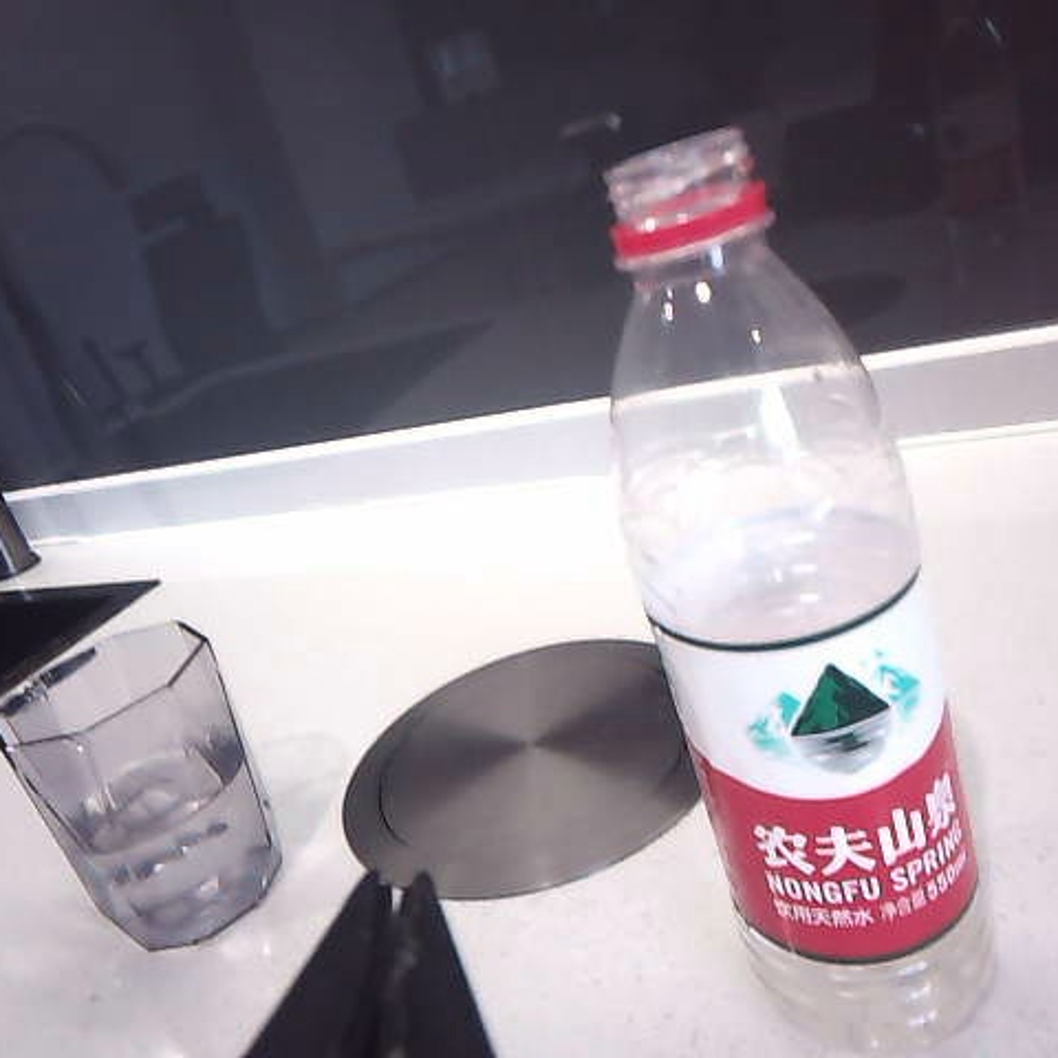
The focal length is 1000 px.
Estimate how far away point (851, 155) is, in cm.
58.5
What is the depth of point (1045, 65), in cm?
52.7
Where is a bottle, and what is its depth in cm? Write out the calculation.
Location: (763, 494)
Edge pixels: (652, 629), (917, 562)
Size in pixels = √((917 − 652)² + (629 − 562)²) = 273 px
Physical size ≈ 5.9 cm
Distance = focal length × physical size ÷ size in pixels = 1000 × 5.9 ÷ 273 = 21.6 cm
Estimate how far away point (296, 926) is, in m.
0.37
